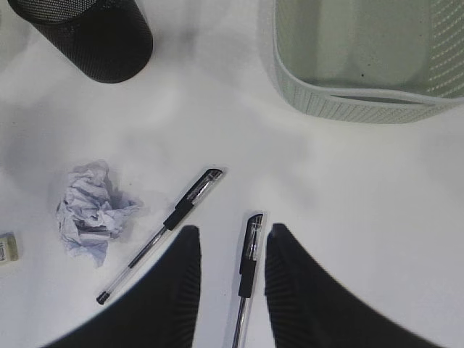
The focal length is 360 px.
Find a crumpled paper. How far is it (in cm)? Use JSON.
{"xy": [90, 206], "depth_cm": 29.0}
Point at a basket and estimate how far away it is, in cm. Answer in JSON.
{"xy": [362, 101], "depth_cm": 24.4}
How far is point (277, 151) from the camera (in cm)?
32.1
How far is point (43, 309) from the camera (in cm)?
31.0
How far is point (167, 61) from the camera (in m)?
0.349
